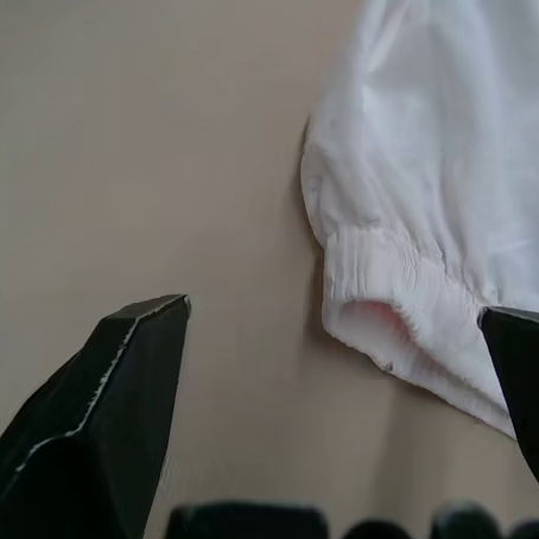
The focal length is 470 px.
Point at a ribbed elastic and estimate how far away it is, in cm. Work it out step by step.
Pixel: (392, 303)
Endpoints: (394, 375), (456, 281)
Size in pixels = sqrt((456 - 394)**2 + (375 - 281)**2) = 113 px
Real size ~ 3.2 cm
Depth = focal length * real size / size in pixels = 470 * 3.2 / 113 = 13.3 cm
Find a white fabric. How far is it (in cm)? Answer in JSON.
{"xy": [498, 159], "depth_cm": 14.9}
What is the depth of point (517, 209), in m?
0.146
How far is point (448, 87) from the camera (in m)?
0.158
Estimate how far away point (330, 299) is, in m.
0.119
